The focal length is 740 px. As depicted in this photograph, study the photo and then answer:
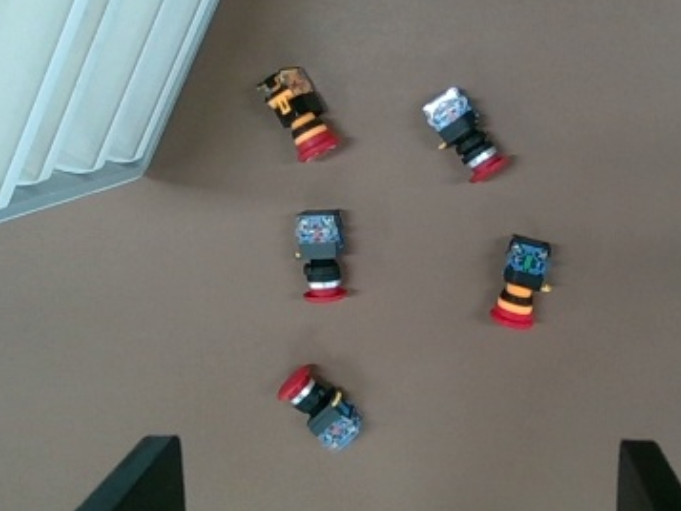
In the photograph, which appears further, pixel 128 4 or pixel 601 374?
pixel 601 374

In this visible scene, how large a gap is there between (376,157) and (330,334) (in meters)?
0.169

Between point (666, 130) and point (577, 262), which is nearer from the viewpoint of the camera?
point (666, 130)

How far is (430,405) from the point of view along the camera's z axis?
0.687 m

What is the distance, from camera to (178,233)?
2.282ft

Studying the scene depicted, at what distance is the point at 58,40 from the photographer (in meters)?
0.450

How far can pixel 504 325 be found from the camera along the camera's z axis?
65.3 centimetres

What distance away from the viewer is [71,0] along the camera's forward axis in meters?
0.442

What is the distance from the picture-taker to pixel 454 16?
596 mm

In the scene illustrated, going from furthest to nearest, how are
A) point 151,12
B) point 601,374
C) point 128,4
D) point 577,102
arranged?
point 601,374 → point 577,102 → point 151,12 → point 128,4

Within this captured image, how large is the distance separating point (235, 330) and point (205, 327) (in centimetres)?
2.9

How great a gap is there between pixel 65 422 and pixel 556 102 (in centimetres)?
55.4

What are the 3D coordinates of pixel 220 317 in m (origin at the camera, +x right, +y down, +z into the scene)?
(-0.108, 0.056, 0.708)

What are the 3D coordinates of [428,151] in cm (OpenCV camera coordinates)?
(7.6, -9.0, 62.9)

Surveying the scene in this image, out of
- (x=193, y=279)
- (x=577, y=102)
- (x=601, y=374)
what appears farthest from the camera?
(x=193, y=279)

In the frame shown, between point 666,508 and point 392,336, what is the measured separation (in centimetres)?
56.2

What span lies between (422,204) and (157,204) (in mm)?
240

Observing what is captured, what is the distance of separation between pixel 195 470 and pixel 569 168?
1.498 feet

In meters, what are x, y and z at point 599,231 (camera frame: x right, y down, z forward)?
(0.223, -0.020, 0.615)

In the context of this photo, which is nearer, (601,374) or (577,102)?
(577,102)

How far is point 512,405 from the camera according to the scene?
2.201 ft

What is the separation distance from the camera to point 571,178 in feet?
1.997

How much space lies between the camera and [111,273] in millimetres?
719
